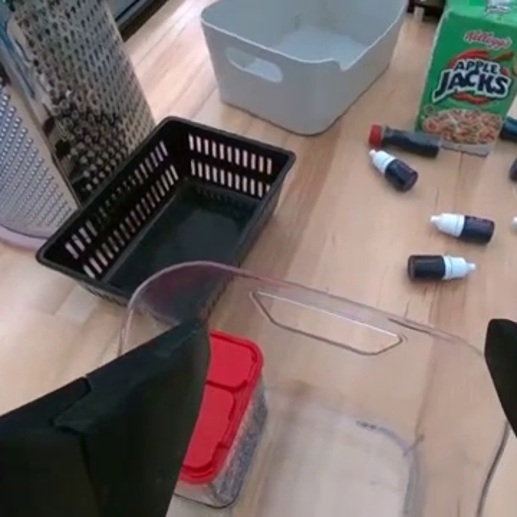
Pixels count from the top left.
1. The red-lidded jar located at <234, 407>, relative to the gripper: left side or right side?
left
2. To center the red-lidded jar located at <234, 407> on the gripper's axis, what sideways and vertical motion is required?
left by 43mm, down by 74mm
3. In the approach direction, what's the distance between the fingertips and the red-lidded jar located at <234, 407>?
74mm
